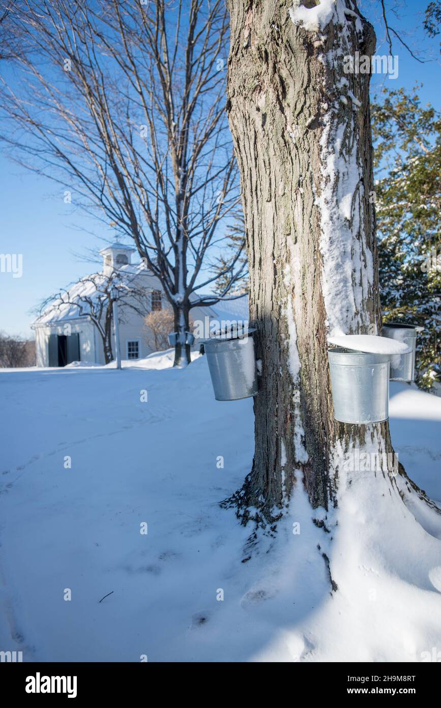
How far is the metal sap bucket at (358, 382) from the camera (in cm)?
194.8
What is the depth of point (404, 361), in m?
2.549
